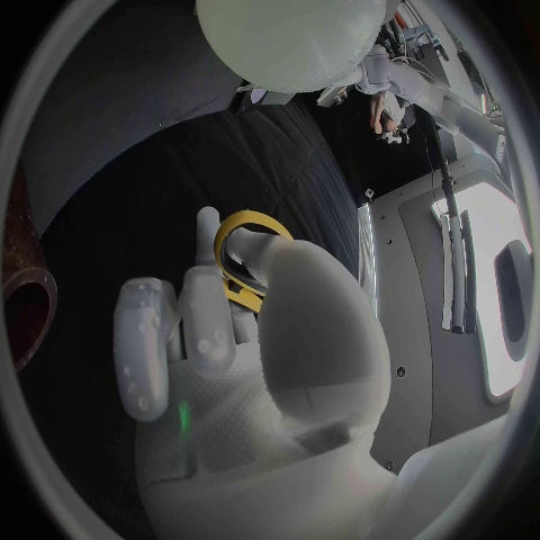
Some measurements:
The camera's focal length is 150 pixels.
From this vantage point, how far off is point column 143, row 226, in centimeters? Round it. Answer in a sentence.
Measured from the camera, point column 143, row 226 is 37 cm away.
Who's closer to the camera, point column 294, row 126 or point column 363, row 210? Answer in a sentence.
Of point column 294, row 126 and point column 363, row 210, nearest the camera position is point column 294, row 126.
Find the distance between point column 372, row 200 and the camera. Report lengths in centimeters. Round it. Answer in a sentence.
From the lens, point column 372, row 200 is about 221 cm away.
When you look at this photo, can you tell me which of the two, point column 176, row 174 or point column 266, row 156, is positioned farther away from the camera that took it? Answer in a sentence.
For point column 176, row 174 versus point column 266, row 156, the deeper object is point column 266, row 156.
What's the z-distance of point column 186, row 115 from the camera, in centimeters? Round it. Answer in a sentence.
Measured from the camera, point column 186, row 115 is 20 cm away.
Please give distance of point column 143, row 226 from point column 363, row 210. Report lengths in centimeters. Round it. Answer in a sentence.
The distance of point column 143, row 226 from point column 363, row 210 is about 290 cm.
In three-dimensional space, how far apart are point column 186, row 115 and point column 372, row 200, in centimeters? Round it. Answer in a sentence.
As the crow flies, point column 186, row 115 to point column 372, row 200 is 298 cm.
